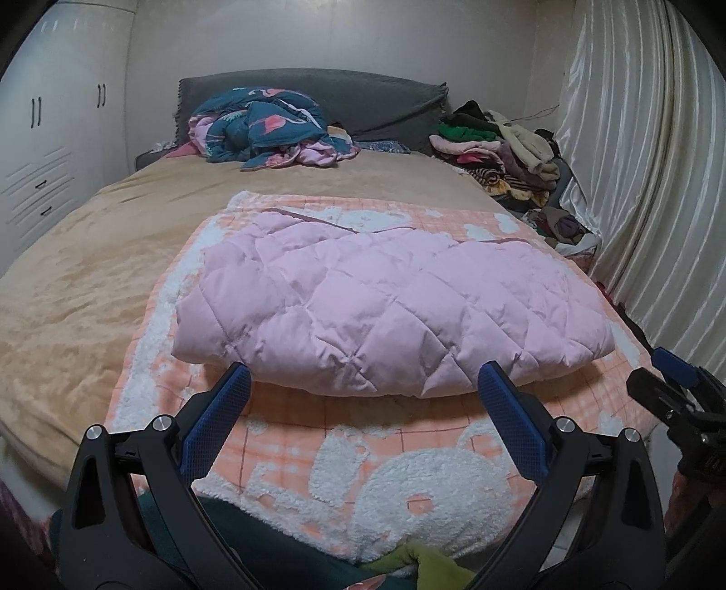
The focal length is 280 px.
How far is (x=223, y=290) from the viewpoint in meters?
0.23

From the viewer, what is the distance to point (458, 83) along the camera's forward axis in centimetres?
179.1

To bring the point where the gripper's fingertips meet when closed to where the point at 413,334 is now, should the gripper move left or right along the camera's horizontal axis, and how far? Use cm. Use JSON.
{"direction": "right", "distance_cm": 4.5}

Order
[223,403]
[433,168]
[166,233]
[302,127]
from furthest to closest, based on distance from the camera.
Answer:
1. [433,168]
2. [302,127]
3. [166,233]
4. [223,403]

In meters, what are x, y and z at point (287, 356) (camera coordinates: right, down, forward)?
(-0.060, 0.055, 0.216)

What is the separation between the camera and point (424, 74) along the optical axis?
1.75 metres

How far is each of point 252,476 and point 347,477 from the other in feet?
0.28

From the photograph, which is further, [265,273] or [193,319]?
[265,273]

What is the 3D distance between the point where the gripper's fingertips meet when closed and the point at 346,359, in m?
0.10

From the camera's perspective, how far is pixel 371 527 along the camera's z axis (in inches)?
6.72

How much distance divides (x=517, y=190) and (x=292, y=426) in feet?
6.38

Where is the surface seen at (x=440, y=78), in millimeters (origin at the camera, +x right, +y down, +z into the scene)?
(659, -1756, 1768)

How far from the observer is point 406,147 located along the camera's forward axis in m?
1.89

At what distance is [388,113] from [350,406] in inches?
82.76

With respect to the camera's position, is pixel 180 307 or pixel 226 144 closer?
pixel 180 307

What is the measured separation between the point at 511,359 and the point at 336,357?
0.17 metres

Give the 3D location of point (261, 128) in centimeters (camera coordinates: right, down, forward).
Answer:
(-44.8, -71.6, 103.7)

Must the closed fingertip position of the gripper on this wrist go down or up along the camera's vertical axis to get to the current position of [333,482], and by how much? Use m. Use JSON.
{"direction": "down", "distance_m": 0.138}

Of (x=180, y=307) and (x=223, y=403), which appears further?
(x=180, y=307)

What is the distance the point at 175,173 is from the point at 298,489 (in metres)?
1.35

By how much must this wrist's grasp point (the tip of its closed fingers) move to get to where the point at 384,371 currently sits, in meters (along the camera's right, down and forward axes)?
(0.020, 0.036, 0.101)

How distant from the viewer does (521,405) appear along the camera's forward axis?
79mm

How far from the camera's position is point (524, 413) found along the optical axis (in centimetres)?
7.5

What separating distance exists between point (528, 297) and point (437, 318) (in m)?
0.15

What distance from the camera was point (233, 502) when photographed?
0.551 feet

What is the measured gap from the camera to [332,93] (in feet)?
5.52

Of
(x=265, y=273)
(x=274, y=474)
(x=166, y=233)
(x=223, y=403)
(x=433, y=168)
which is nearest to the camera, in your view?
(x=223, y=403)
